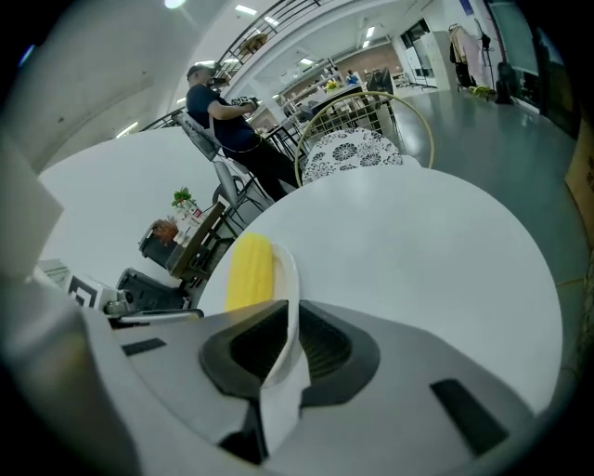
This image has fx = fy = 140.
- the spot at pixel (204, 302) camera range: 248 millimetres
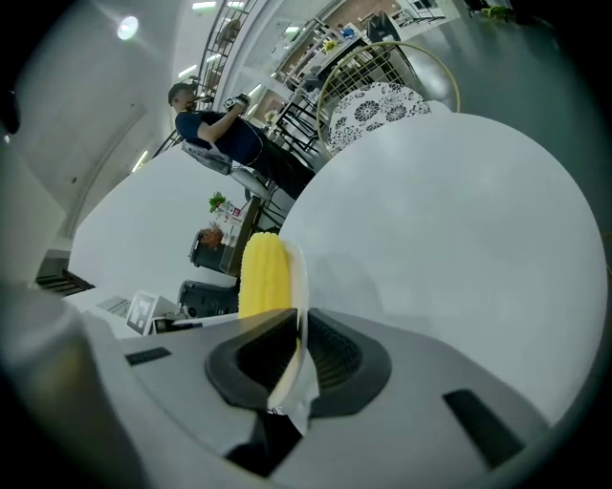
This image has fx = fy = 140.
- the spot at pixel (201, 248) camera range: 1847 millimetres
